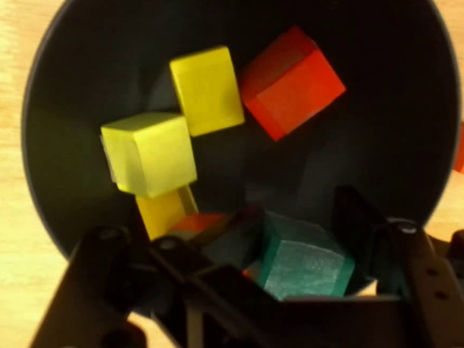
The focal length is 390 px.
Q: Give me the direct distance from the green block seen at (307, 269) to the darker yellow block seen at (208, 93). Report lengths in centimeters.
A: Roughly 9.5 cm.
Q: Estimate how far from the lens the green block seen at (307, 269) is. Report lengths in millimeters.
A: Roughly 150 mm.
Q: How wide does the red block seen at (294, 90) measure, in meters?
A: Roughly 0.042 m.
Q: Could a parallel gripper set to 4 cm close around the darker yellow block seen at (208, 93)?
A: Yes.
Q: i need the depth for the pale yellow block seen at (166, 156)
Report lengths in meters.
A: Roughly 0.181 m.
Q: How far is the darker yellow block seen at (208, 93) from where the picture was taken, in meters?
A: Roughly 0.189 m.
